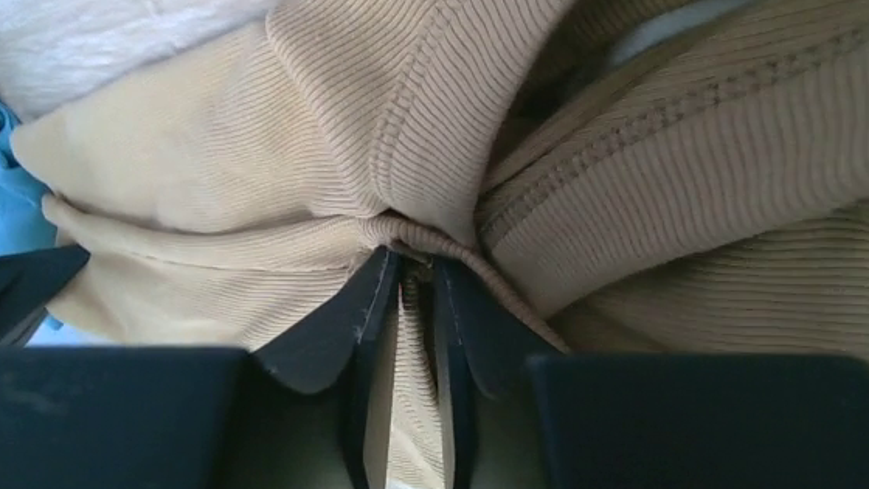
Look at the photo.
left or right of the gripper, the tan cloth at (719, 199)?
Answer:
right
